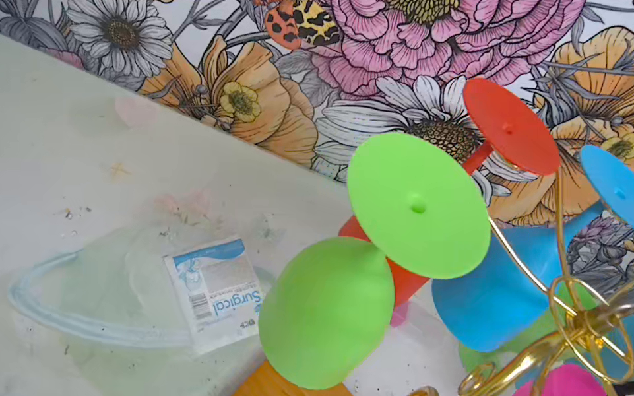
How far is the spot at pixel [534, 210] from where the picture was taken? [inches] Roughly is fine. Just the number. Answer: 29
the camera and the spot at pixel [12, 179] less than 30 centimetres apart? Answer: No.
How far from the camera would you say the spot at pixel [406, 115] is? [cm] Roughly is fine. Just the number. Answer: 62
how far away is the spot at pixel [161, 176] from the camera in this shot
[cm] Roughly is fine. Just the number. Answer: 55
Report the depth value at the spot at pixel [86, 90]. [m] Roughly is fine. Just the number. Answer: 0.57
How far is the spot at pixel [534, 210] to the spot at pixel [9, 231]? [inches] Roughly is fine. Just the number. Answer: 29
